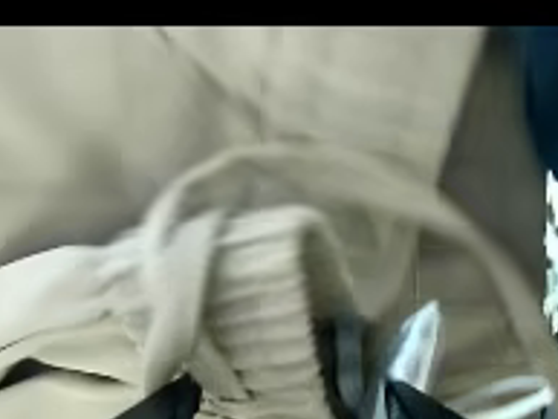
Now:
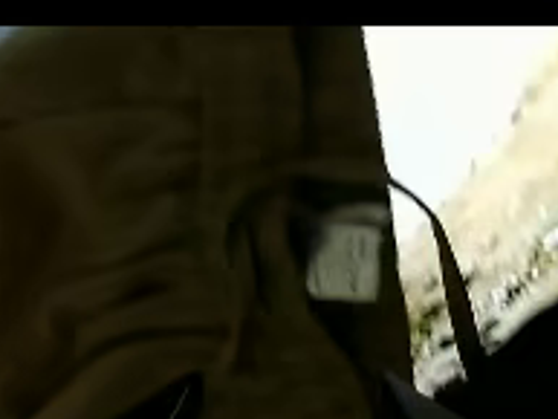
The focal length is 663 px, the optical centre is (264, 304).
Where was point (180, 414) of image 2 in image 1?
on the gripper
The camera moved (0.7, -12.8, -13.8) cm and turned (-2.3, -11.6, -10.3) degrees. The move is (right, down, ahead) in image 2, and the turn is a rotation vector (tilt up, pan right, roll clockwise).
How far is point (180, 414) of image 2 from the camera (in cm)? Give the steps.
In image 1: it moves with the camera, so can't triangulate
Estimated depth ~ 14.4 cm
